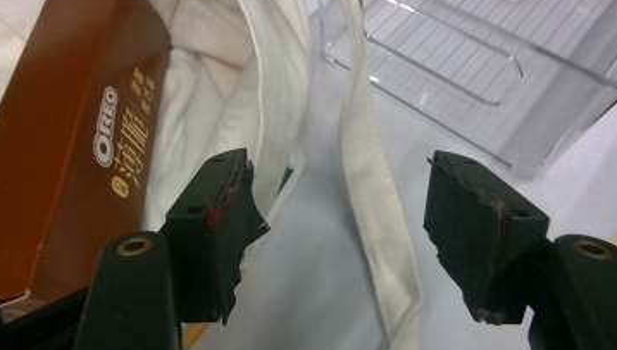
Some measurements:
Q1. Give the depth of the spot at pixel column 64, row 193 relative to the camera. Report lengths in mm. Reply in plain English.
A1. The camera is separated from the spot at pixel column 64, row 193 by 140mm.

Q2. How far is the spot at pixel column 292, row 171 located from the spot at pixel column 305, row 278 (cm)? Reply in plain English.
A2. distance from the spot at pixel column 292, row 171 to the spot at pixel column 305, row 278 is roughly 5.9cm

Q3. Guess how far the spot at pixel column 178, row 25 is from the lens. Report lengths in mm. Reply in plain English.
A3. From where the picture was taken, the spot at pixel column 178, row 25 is about 247mm away.

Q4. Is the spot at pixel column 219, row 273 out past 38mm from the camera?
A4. yep

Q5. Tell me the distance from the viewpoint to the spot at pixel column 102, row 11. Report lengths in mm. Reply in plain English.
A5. Seen from the camera, the spot at pixel column 102, row 11 lies at a depth of 190mm.

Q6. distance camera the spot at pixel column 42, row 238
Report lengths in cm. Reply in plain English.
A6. In this image, the depth of the spot at pixel column 42, row 238 is roughly 12.9cm.

